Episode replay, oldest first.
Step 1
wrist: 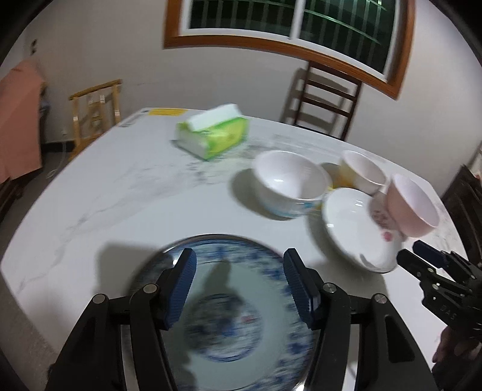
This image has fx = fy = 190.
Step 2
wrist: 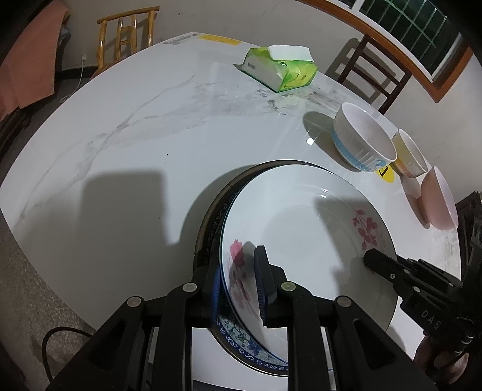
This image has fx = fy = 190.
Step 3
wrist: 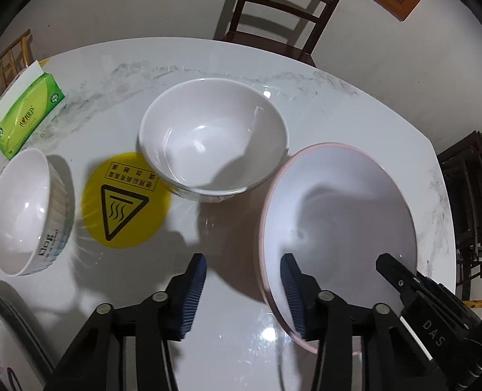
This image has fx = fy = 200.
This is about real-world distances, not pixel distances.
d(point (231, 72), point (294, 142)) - 0.147 m
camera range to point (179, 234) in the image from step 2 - 0.150 m
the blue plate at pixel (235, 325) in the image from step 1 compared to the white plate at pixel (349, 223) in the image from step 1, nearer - the blue plate
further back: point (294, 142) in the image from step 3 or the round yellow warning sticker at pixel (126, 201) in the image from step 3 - point (294, 142) in the image from step 3
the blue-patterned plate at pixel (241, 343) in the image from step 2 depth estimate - 0.092 m
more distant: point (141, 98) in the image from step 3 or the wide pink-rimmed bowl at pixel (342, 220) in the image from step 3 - point (141, 98) in the image from step 3
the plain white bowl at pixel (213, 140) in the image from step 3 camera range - 0.206 m
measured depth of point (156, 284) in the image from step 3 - 0.145 m
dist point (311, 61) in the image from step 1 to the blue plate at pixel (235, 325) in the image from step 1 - 1.091 m
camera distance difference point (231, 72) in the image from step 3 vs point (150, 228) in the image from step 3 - 0.095 m
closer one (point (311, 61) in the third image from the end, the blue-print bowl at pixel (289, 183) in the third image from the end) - the blue-print bowl at pixel (289, 183) in the third image from the end
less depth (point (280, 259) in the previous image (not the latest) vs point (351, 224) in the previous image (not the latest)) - point (280, 259) in the previous image (not the latest)
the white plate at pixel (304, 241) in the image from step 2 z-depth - 0.152 m
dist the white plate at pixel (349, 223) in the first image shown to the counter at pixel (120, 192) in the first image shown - 0.400 m
